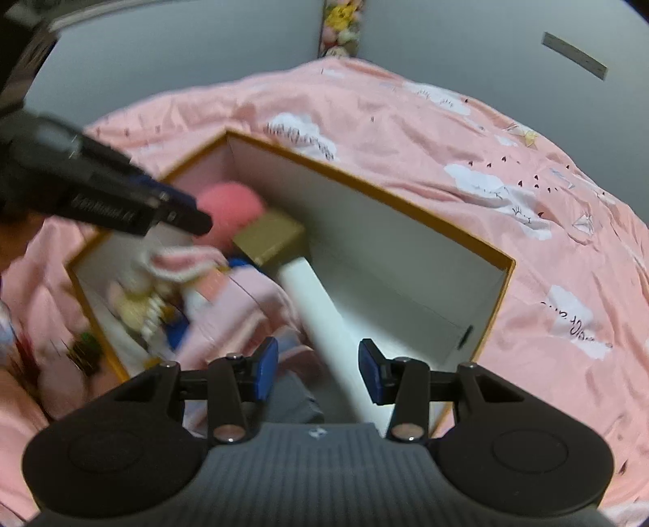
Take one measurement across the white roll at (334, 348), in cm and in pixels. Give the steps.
True size ≈ 2.5 cm
Edge pixels: (321, 357), (352, 338)
Apparent size = √((352 - 321)² + (357 - 338)²) = 36 px
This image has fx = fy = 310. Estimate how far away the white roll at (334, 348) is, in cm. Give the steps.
Distance = focal length × true size / apparent size = 310 × 2.5 / 36 = 21.5 cm
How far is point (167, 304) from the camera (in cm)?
23.5
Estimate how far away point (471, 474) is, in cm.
4.3
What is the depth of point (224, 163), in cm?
30.0
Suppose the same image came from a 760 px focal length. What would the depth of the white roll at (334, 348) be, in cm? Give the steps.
Distance = focal length × true size / apparent size = 760 × 2.5 / 36 = 52.8 cm
